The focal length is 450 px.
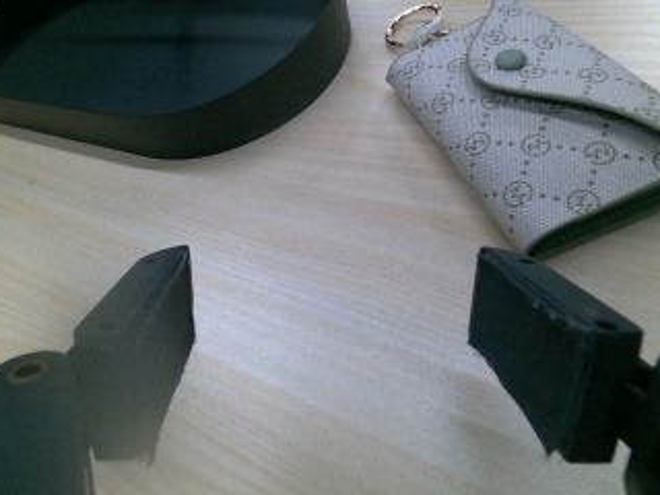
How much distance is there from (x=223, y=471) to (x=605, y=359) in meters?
0.113

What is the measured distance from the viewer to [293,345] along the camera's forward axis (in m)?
0.154

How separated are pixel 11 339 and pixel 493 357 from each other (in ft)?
0.628

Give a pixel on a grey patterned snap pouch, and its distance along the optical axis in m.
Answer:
(557,133), 0.151 m

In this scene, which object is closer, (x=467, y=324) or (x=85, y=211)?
(x=467, y=324)

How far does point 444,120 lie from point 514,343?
107 mm

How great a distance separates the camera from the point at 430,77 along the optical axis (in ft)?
0.592

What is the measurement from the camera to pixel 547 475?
4.78 inches

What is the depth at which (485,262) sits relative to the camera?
0.312ft

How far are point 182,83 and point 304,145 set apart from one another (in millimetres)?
97

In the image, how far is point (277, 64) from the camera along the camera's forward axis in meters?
0.192

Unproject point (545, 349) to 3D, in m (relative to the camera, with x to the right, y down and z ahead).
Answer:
(0.035, 0.017, 0.077)

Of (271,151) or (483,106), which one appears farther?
(271,151)

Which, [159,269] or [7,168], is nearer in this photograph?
[159,269]

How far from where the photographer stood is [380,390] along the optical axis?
0.141 metres

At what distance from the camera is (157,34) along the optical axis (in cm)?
28.6

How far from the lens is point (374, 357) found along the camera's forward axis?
14.7cm

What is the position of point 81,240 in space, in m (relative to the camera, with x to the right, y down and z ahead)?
(-0.118, -0.003, 0.204)
